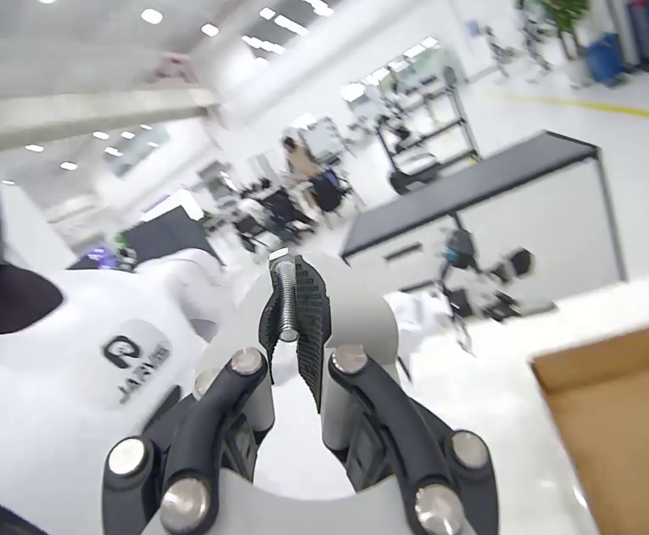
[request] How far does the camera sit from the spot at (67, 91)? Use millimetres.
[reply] about 4250mm
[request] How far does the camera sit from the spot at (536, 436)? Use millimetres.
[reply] about 524mm
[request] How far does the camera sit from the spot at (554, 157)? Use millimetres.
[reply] about 890mm
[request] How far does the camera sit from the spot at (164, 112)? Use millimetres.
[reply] about 5205mm
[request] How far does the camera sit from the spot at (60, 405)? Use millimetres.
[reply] about 260mm
